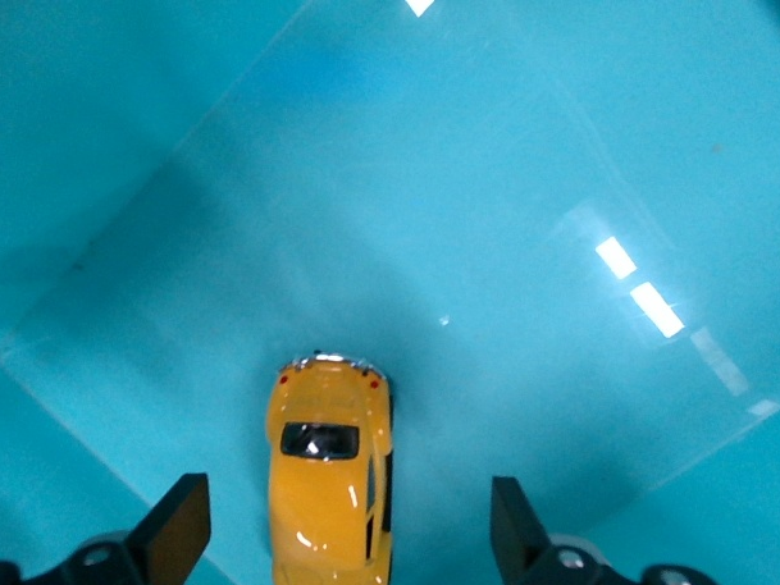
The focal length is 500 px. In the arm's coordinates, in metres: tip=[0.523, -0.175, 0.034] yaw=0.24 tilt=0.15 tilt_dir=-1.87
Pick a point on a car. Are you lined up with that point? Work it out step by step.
Car: at (328, 428)
Spot straight below the gripper: (355, 484)
Offset right in the picture: about -0.009 m
Offset up in the picture: about 0.019 m
Picture right, in the arm's axes = (cos(yaw), sin(yaw)) = (cos(0.24), sin(0.24)) = (0.971, 0.238)
Picture up, in the arm's axes = (-sin(yaw), cos(yaw)) = (-0.238, 0.971)
Move = offset right * picture right + offset up * picture up = -0.009 * (0.971, 0.238) + 0.019 * (-0.238, 0.971) = (-0.013, 0.016) m
New position = tip + move = (0.523, -0.175) + (-0.013, 0.016) = (0.510, -0.159) m
Length of the move = sqrt((-0.013)^2 + 0.016^2) = 0.021 m
Lined up (within 0.02 m)? 0.021 >= 0.02, so no
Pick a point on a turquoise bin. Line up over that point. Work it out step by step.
Turquoise bin: at (519, 204)
Spot straight below the gripper: (355, 484)
Offset right in the picture: about 0.055 m
Offset up in the picture: about 0.090 m
Picture right, in the arm's axes = (cos(yaw), sin(yaw)) = (cos(0.24), sin(0.24)) = (0.971, 0.238)
Picture up, in the arm's axes = (-sin(yaw), cos(yaw)) = (-0.238, 0.971)
Move = offset right * picture right + offset up * picture up = 0.055 * (0.971, 0.238) + 0.090 * (-0.238, 0.971) = (0.032, 0.100) m
New position = tip + move = (0.523, -0.175) + (0.032, 0.100) = (0.555, -0.075) m
Length of the move = sqrt(0.032^2 + 0.100^2) = 0.105 m
Lined up before the move (within 0.02 m)? 0.105 >= 0.02, so no
